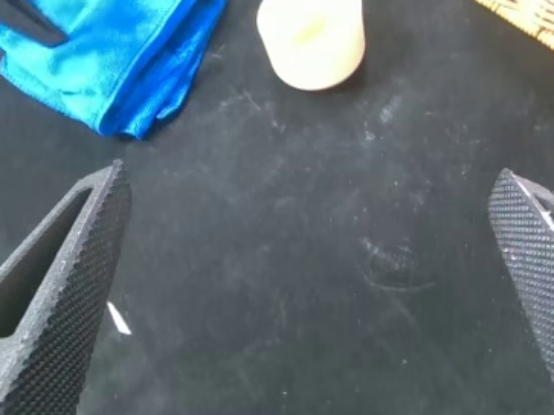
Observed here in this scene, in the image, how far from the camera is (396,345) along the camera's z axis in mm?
225

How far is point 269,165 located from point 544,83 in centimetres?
14.9

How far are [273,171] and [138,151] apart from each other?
87 millimetres

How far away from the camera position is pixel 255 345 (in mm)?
240

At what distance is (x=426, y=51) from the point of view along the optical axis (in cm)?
27.9

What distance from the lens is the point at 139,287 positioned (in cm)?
26.6

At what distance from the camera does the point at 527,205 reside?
114 mm

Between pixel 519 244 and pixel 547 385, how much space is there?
0.12 m

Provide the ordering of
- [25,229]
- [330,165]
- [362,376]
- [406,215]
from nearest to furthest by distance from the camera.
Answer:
[362,376] < [406,215] < [330,165] < [25,229]

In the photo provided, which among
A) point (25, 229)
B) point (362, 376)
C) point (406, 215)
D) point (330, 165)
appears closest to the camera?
point (362, 376)

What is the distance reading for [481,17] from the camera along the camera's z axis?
0.28 m

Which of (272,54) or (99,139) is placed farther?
(99,139)

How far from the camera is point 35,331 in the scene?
0.08 meters

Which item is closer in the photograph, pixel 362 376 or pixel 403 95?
pixel 362 376

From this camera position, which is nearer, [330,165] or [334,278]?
[334,278]

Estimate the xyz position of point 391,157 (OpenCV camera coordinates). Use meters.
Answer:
(0.060, -0.026, 0.260)

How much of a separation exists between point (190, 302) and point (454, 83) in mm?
182

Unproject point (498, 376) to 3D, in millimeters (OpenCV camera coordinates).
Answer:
(94, 72, 210)

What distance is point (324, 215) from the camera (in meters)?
0.26

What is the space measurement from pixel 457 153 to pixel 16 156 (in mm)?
270

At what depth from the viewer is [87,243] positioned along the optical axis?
10.6cm

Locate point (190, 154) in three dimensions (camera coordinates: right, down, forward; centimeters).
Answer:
(-5.1, -3.1, 29.0)

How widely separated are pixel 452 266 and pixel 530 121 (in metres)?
0.09
